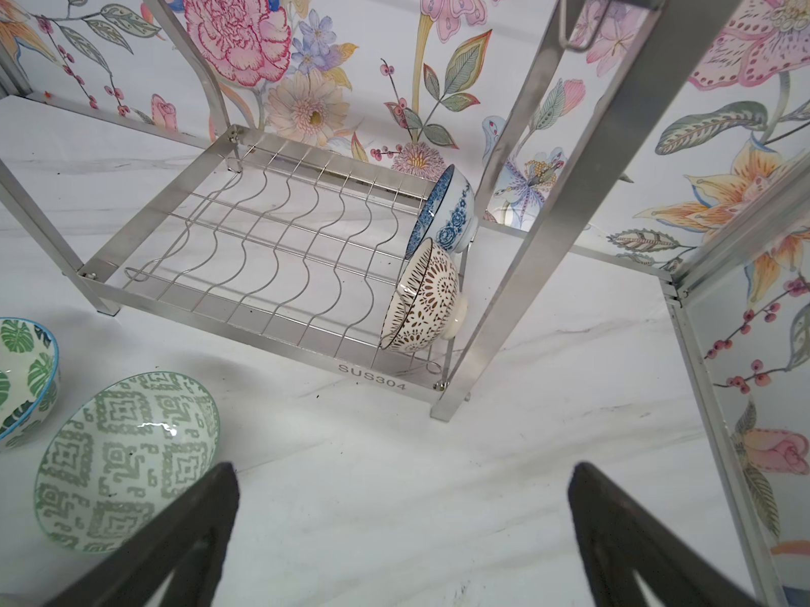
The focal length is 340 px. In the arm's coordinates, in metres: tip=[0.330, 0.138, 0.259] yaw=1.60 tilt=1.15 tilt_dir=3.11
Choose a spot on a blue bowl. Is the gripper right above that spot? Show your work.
Blue bowl: pixel (445, 210)
Spot straight below the gripper: (360, 546)
Error right in the image ≈ 0.066 m
Error up in the image ≈ 0.263 m
Image right, in the arm's axes = (cos(yaw), sin(yaw)) = (cos(1.60), sin(1.60)) = (-0.029, 1.000)
Image up, in the arm's axes = (-sin(yaw), cos(yaw)) = (-1.000, -0.029)
Move = error right × image right + error up × image up = 0.066 × (-0.029, 1.000) + 0.263 × (-1.000, -0.029) = (-0.265, 0.058) m
Goal = tip + move = (0.330, 0.138) + (-0.265, 0.058) = (0.065, 0.196) m
Distance to move = √((-0.265)² + 0.058²) = 0.271 m
Lined up (within 0.02 m)? 0.271 ≥ 0.02, so no
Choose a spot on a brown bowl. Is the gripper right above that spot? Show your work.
Brown bowl: pixel (424, 297)
Spot straight below the gripper: (360, 546)
Error right in the image ≈ 0.037 m
Error up in the image ≈ 0.153 m
Image right, in the arm's axes = (cos(yaw), sin(yaw)) = (cos(1.60), sin(1.60)) = (-0.029, 1.000)
Image up, in the arm's axes = (-sin(yaw), cos(yaw)) = (-1.000, -0.029)
Move = error right × image right + error up × image up = 0.037 × (-0.029, 1.000) + 0.153 × (-1.000, -0.029) = (-0.154, 0.033) m
Goal = tip + move = (0.330, 0.138) + (-0.154, 0.033) = (0.176, 0.171) m
Distance to move = √((-0.154)² + 0.033²) = 0.157 m
Lined up (within 0.02 m)? 0.157 ≥ 0.02, so no
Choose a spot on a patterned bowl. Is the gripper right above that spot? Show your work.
Patterned bowl: pixel (128, 457)
Spot straight below the gripper: (360, 546)
Error right in the image ≈ -0.202 m
Error up in the image ≈ 0.057 m
Image right, in the arm's axes = (cos(yaw), sin(yaw)) = (cos(1.60), sin(1.60)) = (-0.029, 1.000)
Image up, in the arm's axes = (-sin(yaw), cos(yaw)) = (-1.000, -0.029)
Move = error right × image right + error up × image up = -0.202 × (-0.029, 1.000) + 0.057 × (-1.000, -0.029) = (-0.051, -0.204) m
Goal = tip + move = (0.330, 0.138) + (-0.051, -0.204) = (0.279, -0.066) m
Distance to move = √((-0.051)² + (-0.204)²) = 0.210 m
Lined up (within 0.02 m)? 0.210 ≥ 0.02, so no
